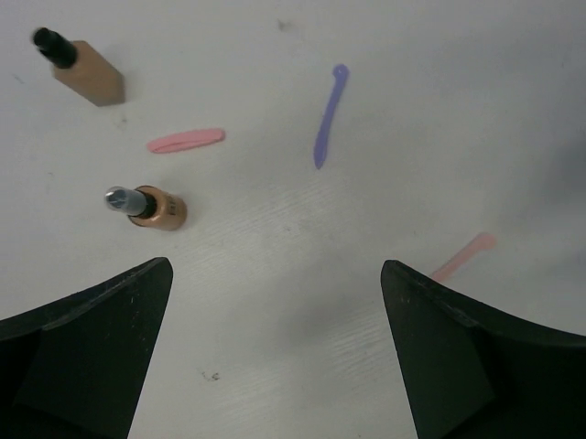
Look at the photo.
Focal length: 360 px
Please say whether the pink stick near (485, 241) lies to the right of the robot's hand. Yes.
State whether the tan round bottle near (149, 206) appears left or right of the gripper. Hmm, left.
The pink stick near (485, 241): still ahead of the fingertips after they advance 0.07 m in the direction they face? Yes.
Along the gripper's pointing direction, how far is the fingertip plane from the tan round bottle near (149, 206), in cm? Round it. It's 12 cm.
